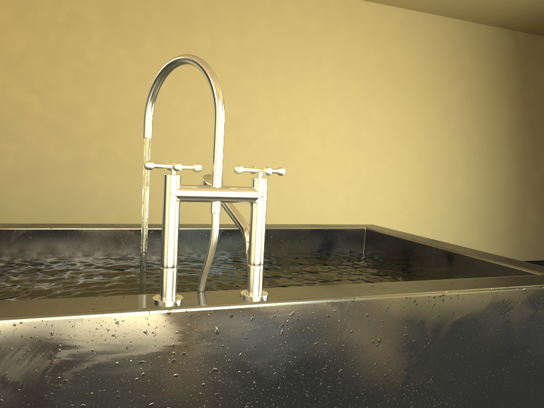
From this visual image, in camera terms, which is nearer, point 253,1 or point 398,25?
point 253,1

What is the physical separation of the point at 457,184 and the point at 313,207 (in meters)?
1.78

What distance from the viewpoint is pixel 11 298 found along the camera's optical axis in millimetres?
1172

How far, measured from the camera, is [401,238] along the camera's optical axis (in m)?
1.83

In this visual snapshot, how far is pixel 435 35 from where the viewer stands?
497cm

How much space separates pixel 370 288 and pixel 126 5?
3.65m

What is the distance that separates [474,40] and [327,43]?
5.93ft

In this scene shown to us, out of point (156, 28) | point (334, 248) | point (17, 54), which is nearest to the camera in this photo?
point (334, 248)

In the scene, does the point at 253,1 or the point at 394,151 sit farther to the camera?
the point at 394,151

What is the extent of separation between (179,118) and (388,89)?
85.3 inches

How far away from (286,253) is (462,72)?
4.10 metres

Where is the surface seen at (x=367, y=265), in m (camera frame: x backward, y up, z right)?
(-1.82, -0.26, 0.37)

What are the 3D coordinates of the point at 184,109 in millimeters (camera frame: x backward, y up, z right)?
(-4107, 760, -762)

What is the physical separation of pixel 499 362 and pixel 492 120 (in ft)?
15.9

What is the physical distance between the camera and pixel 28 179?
372 cm

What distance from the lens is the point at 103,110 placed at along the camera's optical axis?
3875 millimetres

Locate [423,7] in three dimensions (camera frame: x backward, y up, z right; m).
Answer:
(-4.75, 1.91, 1.53)

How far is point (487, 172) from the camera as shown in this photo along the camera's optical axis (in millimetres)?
5369

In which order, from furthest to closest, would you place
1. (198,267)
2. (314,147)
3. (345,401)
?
(314,147), (198,267), (345,401)

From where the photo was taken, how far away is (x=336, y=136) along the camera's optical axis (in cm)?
465

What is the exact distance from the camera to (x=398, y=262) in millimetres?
1840

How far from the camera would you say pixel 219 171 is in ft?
2.79

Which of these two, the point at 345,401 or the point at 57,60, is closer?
the point at 345,401
